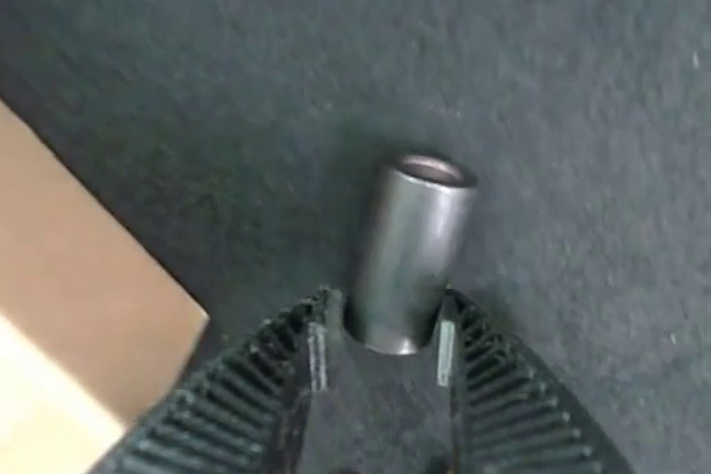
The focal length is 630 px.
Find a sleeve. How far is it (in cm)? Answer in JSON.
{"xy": [410, 237], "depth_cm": 12.2}
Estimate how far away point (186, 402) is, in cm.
9.8
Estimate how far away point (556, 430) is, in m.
0.092
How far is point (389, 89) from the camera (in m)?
0.134
